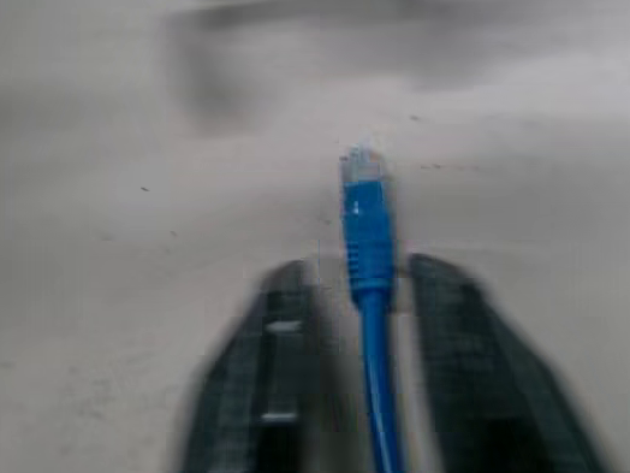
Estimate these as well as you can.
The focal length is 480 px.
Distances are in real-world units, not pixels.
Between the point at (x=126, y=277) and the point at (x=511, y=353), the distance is 8.3 centimeters.
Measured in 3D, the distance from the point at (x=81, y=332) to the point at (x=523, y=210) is 10.6 centimeters.
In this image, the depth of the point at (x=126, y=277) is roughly 11.0 centimeters.
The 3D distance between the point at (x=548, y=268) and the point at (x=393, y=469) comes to 5.8 centimeters.
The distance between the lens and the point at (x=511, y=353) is 7.2 centimeters.
